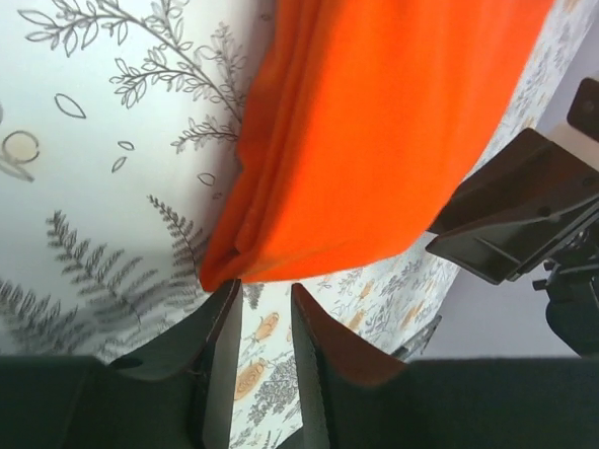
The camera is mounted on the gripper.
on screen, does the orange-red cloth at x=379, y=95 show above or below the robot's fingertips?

Above

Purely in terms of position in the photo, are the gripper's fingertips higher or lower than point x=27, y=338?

Higher

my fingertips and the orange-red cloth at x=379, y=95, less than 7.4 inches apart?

Yes

